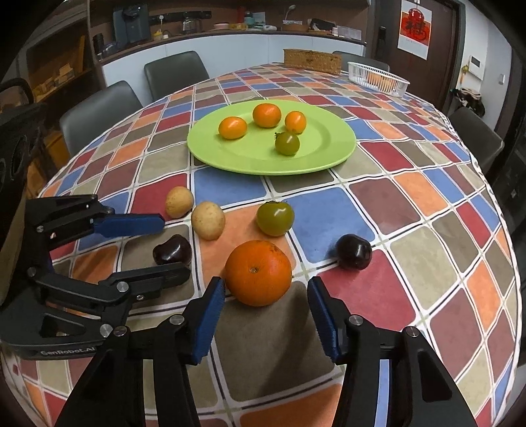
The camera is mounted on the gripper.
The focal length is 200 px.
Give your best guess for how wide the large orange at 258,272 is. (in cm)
3.9
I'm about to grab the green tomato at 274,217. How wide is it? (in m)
0.028
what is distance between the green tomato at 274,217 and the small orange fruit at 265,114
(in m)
0.176
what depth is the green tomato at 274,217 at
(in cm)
14.4
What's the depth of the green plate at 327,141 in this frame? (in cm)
23.5
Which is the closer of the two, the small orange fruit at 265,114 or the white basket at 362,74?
small orange fruit
